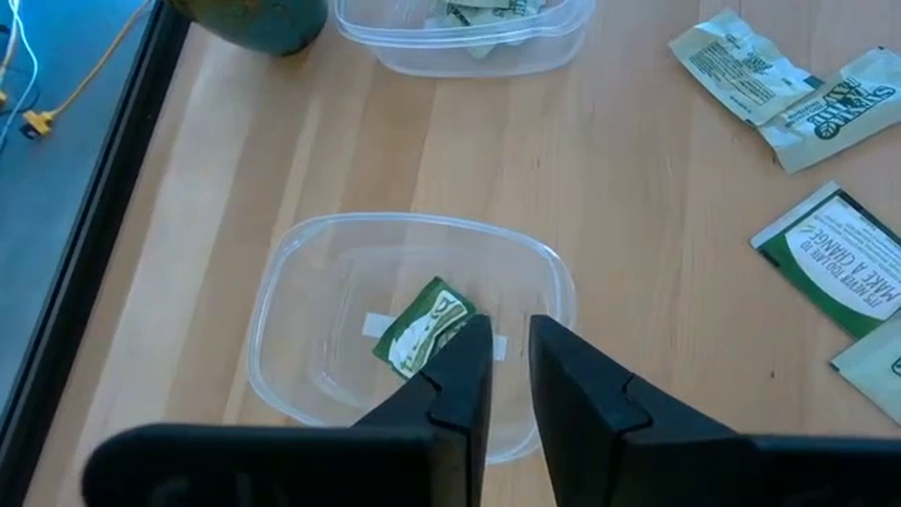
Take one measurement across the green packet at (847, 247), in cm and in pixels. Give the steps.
Actual span ~ 4.1 cm
Edges: (806, 295), (874, 218)
Span in the image = sqrt((874 - 806)**2 + (295 - 218)**2) = 103 px
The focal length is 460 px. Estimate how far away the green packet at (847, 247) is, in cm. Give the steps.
Depth = focal length * actual span / span in the image = 460 * 4.1 / 103 = 18.3 cm
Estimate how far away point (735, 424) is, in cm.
18.1
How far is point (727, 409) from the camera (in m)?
0.183
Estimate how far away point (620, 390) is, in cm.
6.8
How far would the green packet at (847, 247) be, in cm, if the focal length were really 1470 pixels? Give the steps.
Depth = focal length * actual span / span in the image = 1470 * 4.1 / 103 = 58.5 cm
